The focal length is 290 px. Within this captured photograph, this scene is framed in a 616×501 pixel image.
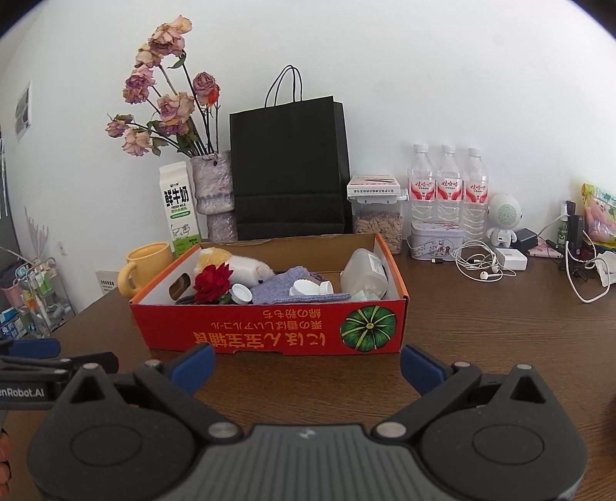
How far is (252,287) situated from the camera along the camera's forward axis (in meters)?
0.406

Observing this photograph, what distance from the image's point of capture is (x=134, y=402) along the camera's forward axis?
2.90 inches

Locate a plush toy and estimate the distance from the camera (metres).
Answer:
(239, 266), 0.400 metres

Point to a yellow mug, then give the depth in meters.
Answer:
[145, 266], 0.468 meters

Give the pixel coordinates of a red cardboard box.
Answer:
[269,326]

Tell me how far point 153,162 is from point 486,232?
0.982 m

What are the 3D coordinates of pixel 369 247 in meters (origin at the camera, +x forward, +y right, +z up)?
(0.483, 0.105, 0.052)

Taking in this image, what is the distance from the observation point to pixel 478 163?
0.502m

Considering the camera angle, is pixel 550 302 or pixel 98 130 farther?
pixel 98 130

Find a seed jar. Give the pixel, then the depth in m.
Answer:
(378, 220), 0.550 m

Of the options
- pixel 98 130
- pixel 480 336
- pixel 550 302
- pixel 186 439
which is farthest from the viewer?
pixel 98 130

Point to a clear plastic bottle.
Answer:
(364, 274)

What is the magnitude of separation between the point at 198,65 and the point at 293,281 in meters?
0.703

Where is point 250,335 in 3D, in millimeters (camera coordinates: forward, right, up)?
(305, -64, -63)

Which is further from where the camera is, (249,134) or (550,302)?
(249,134)

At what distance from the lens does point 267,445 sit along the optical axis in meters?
0.050

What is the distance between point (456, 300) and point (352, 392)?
0.236 m

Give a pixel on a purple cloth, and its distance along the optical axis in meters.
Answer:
(285, 286), 0.375 meters

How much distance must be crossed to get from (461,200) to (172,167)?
676mm

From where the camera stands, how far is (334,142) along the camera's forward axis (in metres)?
0.507

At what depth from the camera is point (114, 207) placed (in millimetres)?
925

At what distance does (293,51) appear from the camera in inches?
20.98

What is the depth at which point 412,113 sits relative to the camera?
53.1 centimetres
